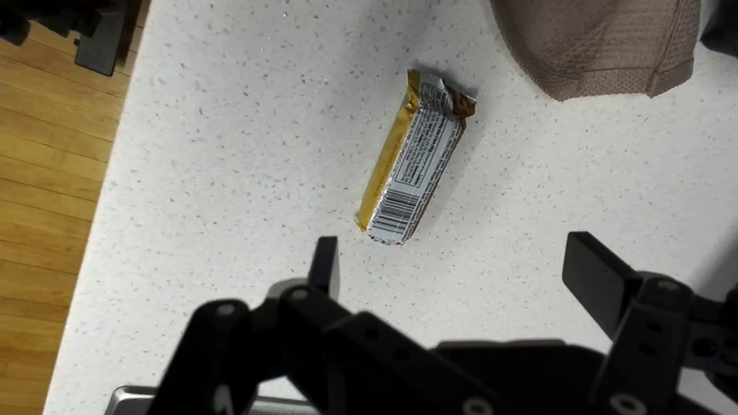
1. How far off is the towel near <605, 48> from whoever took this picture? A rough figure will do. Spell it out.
Thirty centimetres
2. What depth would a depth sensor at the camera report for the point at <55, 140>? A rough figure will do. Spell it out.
One hundred three centimetres
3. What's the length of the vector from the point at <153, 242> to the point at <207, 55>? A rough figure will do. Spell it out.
Thirteen centimetres
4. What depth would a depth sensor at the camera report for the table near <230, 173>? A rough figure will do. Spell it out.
Twenty-eight centimetres
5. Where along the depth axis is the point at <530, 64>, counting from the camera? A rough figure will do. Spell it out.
Twenty-nine centimetres
